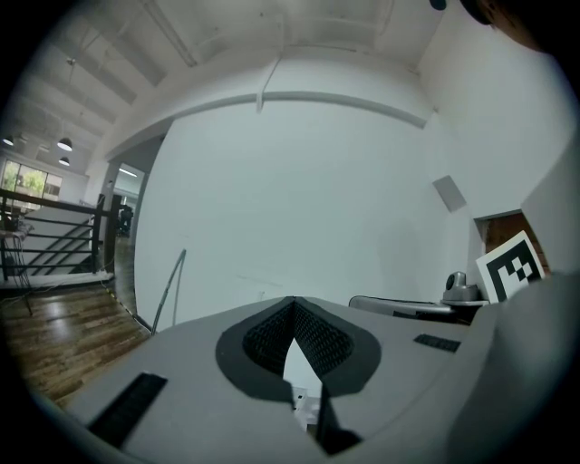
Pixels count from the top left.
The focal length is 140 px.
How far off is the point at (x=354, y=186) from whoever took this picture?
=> about 25.8 in
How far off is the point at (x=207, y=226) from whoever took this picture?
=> about 29.1 in
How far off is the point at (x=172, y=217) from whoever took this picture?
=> about 30.8 in
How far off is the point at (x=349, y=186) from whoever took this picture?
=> about 26.0 in
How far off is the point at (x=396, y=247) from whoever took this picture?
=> about 23.9 in
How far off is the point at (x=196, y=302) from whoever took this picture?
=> about 28.1 in
